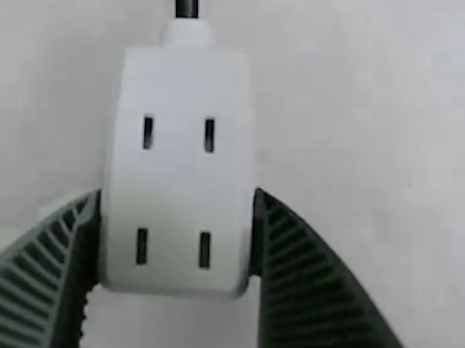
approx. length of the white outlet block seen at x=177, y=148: 5.8 cm
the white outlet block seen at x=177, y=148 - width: 3.0 cm
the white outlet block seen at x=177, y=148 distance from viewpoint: 11.4 cm
